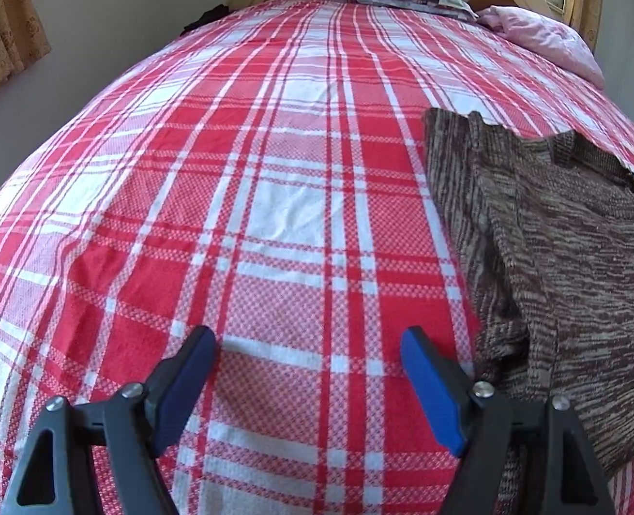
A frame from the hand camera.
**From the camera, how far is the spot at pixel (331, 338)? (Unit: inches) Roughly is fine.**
5 in

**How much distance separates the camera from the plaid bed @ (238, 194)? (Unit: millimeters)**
170 mm

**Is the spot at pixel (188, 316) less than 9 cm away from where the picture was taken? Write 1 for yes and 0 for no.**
0

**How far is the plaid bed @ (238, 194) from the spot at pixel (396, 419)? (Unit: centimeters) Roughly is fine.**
15 cm

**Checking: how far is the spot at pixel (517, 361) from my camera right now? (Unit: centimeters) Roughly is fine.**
10 cm

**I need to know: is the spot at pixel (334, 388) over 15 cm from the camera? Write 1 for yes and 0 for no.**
0

